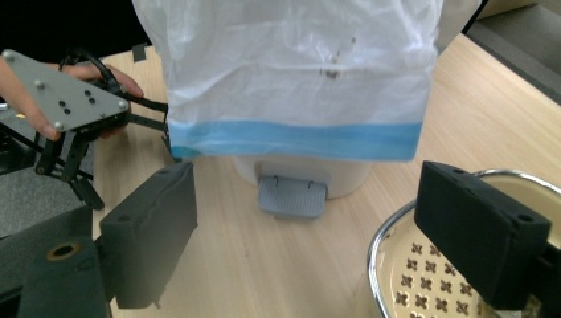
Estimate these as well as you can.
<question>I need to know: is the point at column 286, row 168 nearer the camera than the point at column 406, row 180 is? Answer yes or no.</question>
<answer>yes</answer>
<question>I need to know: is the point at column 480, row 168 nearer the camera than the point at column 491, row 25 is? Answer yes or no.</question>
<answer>yes</answer>
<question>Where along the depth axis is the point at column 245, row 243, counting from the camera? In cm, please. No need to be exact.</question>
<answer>29cm</answer>
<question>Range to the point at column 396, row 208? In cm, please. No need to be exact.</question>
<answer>31cm</answer>
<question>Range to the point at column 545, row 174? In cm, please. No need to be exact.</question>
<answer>33cm</answer>
